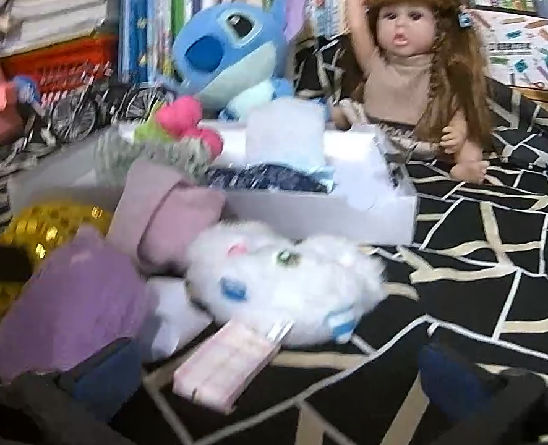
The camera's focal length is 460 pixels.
Range to the box at x=351, y=209?
Options: 188.6 centimeters | 101.0 centimeters | 29.0 centimeters | 54.1 centimeters
29.0 centimeters
How much is the distance from the white plush at x=282, y=277 to the box at x=351, y=209?
Options: 10.8 centimeters | 17.0 centimeters | 6.8 centimeters
10.8 centimeters
Which is closer to where the photo was taken from, point x=190, y=67 or the white plush at x=282, y=277?
Options: the white plush at x=282, y=277 | point x=190, y=67
the white plush at x=282, y=277
